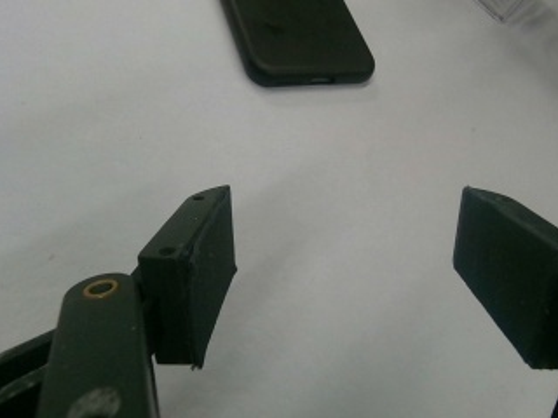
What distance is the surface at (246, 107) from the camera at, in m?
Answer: Somewhere near 0.188 metres.
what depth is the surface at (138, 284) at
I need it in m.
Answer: Somewhere near 0.074 metres.
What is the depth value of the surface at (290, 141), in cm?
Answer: The depth is 18.6 centimetres.
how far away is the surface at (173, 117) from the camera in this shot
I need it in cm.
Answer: About 17.4 centimetres from the camera.
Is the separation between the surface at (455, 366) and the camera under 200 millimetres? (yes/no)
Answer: Yes.
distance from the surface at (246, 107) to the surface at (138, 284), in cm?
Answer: I'd say 13.1 centimetres.
